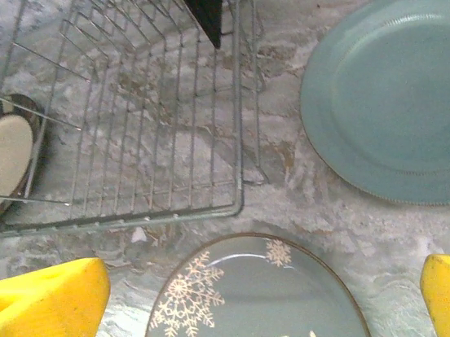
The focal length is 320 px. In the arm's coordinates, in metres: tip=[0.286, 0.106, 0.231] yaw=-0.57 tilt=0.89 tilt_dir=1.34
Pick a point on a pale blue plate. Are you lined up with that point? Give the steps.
Pale blue plate: pixel (412, 90)
Going straight down, the gripper lands at: (358, 274)
Error right in the picture ≈ 0.071 m
Error up in the picture ≈ 0.165 m
Picture right, in the arm's axes = (cos(yaw), sin(yaw)) = (cos(-0.57), sin(-0.57)) = (0.842, -0.540)
Picture up, in the arm's axes = (-sin(yaw), cos(yaw)) = (0.540, 0.842)
Move = error right × picture right + error up × picture up = 0.071 × (0.842, -0.540) + 0.165 × (0.540, 0.842) = (0.149, 0.101) m
Target = tip + move = (0.286, 0.106) + (0.149, 0.101) = (0.435, 0.207) m
Distance to move = √(0.149² + 0.101²) = 0.180 m
Lined up (within 0.02 m)? 0.180 ≥ 0.02, so no
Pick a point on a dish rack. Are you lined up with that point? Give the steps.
Dish rack: pixel (140, 147)
Going straight down, the gripper lands at: (358, 274)
Error right in the picture ≈ -0.257 m
Error up in the picture ≈ 0.160 m
Picture right, in the arm's axes = (cos(yaw), sin(yaw)) = (cos(-0.57), sin(-0.57)) = (0.842, -0.540)
Picture up, in the arm's axes = (-sin(yaw), cos(yaw)) = (0.540, 0.842)
Move = error right × picture right + error up × picture up = -0.257 × (0.842, -0.540) + 0.160 × (0.540, 0.842) = (-0.130, 0.274) m
Target = tip + move = (0.286, 0.106) + (-0.130, 0.274) = (0.156, 0.380) m
Distance to move = √((-0.130)² + 0.274²) = 0.303 m
Lined up (within 0.02 m)? 0.303 ≥ 0.02, so no
